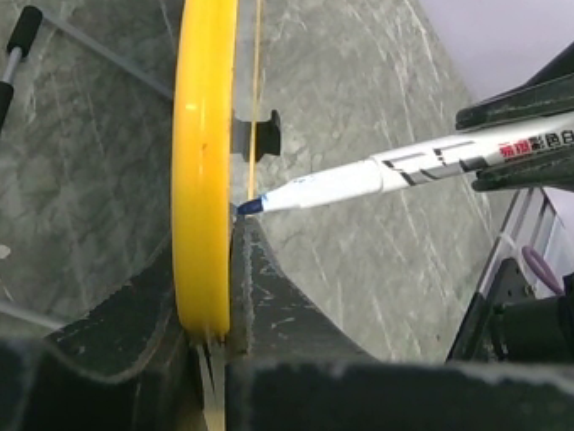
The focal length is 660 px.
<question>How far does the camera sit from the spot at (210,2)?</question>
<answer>0.077 m</answer>
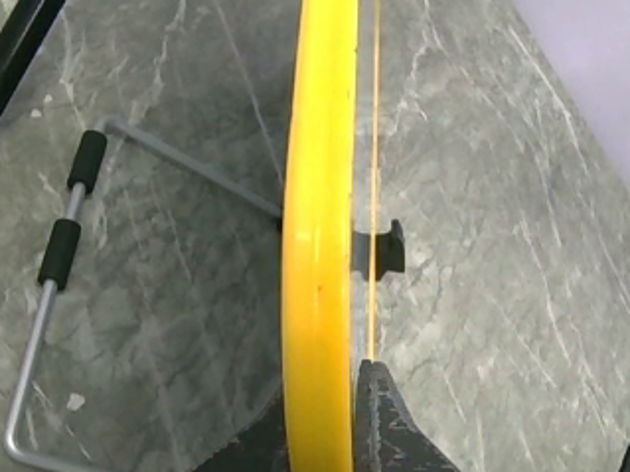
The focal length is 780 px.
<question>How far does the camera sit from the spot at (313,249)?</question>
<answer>0.072 m</answer>
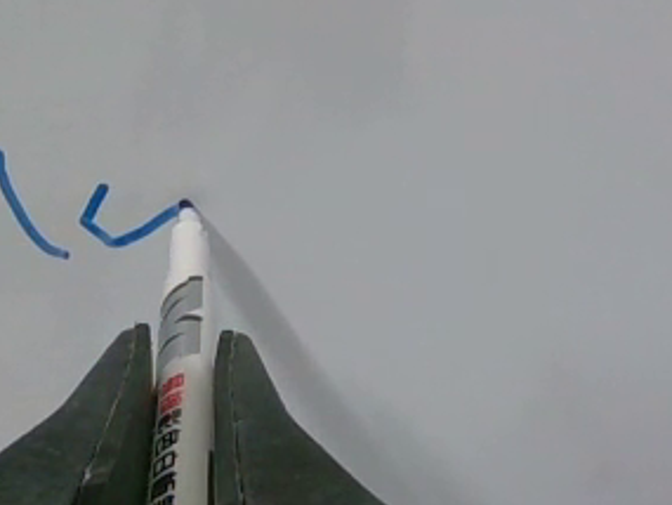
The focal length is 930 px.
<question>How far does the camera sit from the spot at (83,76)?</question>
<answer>0.187 m</answer>
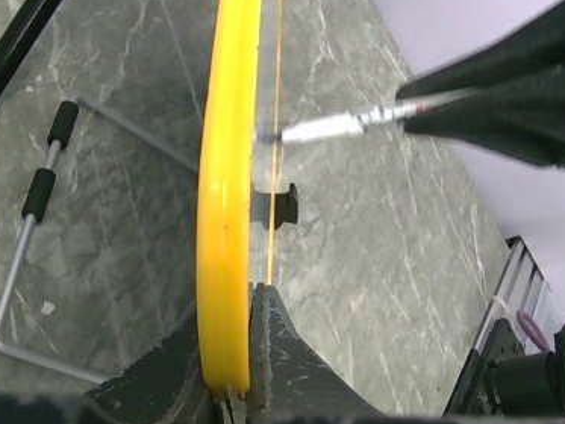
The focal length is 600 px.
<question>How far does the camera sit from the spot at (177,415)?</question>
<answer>0.068 m</answer>
